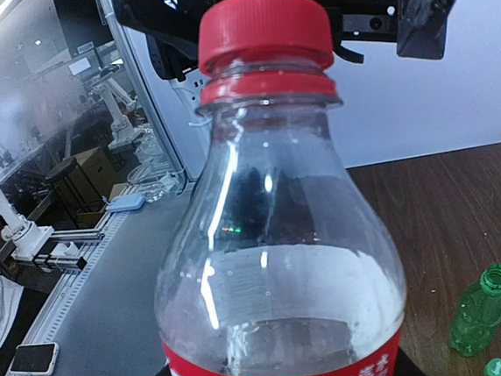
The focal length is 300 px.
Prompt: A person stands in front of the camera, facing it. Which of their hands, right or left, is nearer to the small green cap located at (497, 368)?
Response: left

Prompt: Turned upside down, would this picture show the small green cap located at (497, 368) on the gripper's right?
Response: no

